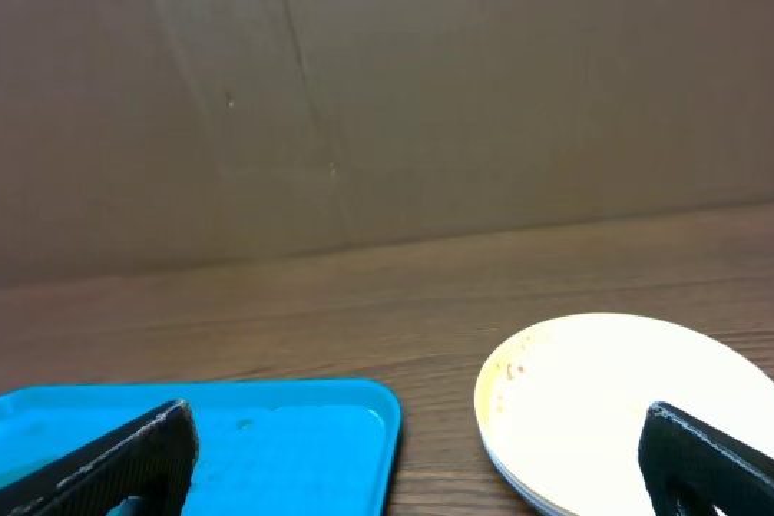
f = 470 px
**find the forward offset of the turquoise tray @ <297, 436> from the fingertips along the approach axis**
That'd be 18.8 centimetres.

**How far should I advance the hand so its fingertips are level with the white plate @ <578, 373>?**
Estimated 20.6 centimetres.

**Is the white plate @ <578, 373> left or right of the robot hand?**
Right, I think.

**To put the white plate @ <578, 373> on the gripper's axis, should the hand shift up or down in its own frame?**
Move down.

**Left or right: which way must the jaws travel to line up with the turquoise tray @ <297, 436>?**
Hmm, left.

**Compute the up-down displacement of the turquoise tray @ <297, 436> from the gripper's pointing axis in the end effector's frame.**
Just 19.7 centimetres down.

